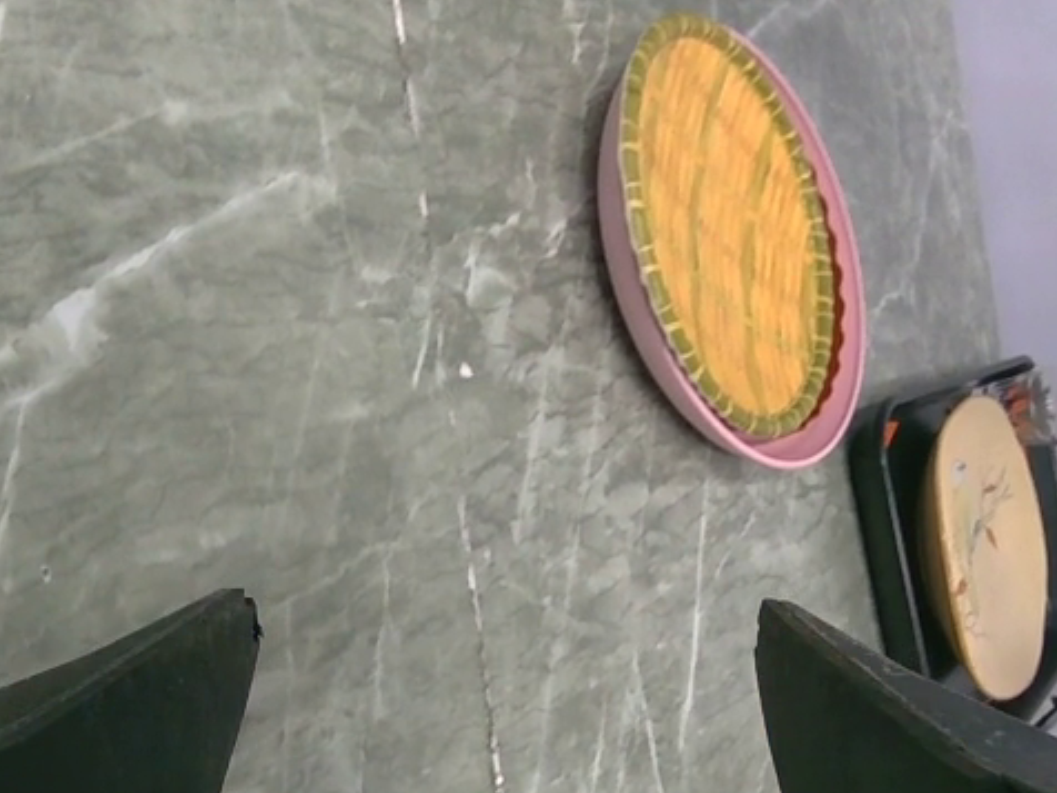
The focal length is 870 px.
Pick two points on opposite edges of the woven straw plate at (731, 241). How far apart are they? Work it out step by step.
Real size ~ 17.3 cm
Edges: (669, 19), (786, 431)
Size in the image = sqrt((786 - 669)**2 + (431 - 19)**2) = 428 px
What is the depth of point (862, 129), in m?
0.554
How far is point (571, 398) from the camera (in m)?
0.326
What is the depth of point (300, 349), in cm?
24.7
